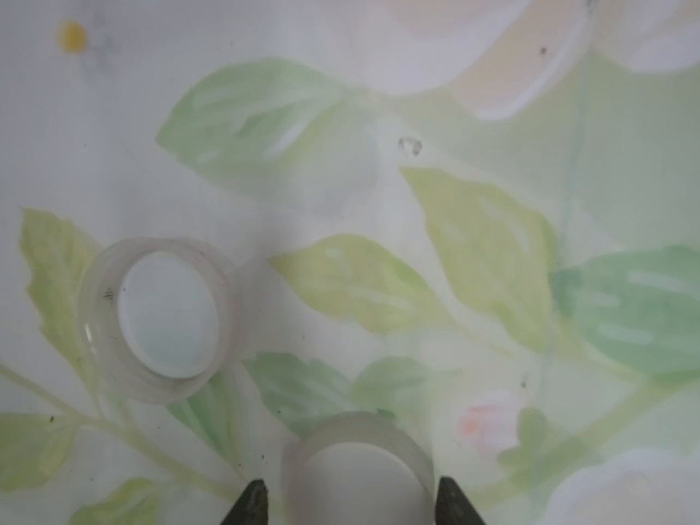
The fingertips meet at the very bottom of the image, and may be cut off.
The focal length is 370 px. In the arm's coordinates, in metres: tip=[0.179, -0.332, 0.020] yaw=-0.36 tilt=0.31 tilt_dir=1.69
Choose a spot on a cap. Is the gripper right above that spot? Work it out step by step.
Cap: at (363, 520)
Where the gripper would land: (355, 501)
Offset right in the image ≈ 0.002 m
Offset up in the image ≈ -0.003 m
Image right, in the arm's axes = (cos(yaw), sin(yaw)) = (cos(-0.36), sin(-0.36)) = (0.936, -0.352)
Image up, in the arm's axes = (-sin(yaw), cos(yaw)) = (0.352, 0.936)
Move = offset right × image right + offset up × image up = 0.002 × (0.936, -0.352) + (-0.003) × (0.352, 0.936) = (0.001, -0.004) m
Goal = tip + move = (0.179, -0.332) + (0.001, -0.004) = (0.180, -0.336) m
Length of the move = √(0.001² + (-0.004)²) = 0.004 m
Lined up (within 0.02 m)? 0.004 < 0.02, so yes
